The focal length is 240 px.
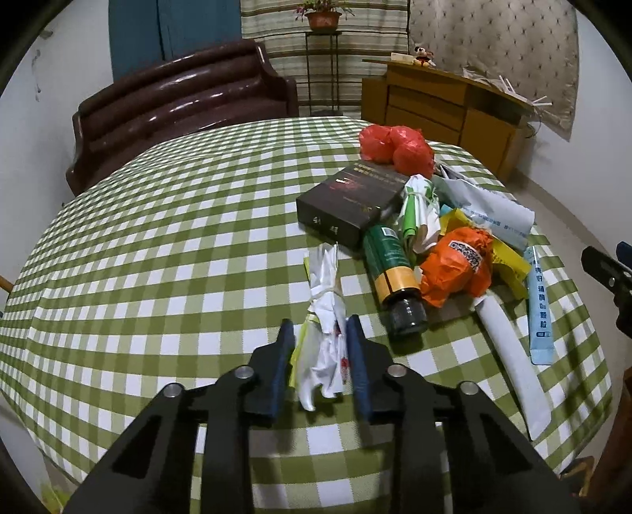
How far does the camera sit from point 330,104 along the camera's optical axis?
74.46 inches

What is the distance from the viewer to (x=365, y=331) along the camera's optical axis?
12.7 centimetres

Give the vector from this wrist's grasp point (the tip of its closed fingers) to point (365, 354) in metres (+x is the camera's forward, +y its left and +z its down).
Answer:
(-0.043, -0.018, -0.001)

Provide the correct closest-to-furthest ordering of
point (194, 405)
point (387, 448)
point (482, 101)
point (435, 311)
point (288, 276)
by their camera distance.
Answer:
point (194, 405)
point (387, 448)
point (435, 311)
point (288, 276)
point (482, 101)

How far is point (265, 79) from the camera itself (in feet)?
5.333

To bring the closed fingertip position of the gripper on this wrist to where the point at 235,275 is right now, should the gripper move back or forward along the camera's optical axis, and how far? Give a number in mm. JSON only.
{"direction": "forward", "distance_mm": 25}

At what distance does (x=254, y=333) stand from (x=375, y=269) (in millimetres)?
76

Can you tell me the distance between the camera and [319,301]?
4.75 inches

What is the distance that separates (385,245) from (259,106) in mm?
1908

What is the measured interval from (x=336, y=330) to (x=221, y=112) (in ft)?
6.529

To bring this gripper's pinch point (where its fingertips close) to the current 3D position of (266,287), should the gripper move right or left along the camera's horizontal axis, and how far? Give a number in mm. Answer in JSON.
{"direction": "left", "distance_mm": 33}

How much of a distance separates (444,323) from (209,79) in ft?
7.731

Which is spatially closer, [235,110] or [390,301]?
[390,301]

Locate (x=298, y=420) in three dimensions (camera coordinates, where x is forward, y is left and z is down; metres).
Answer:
(0.095, 0.010, 0.071)

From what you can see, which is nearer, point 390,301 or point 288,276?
point 390,301

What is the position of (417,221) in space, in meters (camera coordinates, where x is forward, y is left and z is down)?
(0.142, -0.062, -0.028)

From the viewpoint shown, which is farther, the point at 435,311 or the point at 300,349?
the point at 435,311

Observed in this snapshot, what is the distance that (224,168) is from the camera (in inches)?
10.41

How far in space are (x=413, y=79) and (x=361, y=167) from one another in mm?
1673

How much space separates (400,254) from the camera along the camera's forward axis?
0.438 ft

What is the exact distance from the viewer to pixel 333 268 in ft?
0.453

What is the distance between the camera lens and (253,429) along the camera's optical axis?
0.300 ft

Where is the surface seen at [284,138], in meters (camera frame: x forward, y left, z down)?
(0.352, 0.057, -0.204)

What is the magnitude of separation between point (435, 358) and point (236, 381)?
0.099 meters

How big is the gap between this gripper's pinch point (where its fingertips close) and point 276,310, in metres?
0.027

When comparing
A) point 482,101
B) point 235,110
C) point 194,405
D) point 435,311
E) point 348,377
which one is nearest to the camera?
point 194,405

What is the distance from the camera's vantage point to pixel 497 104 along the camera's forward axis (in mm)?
1073
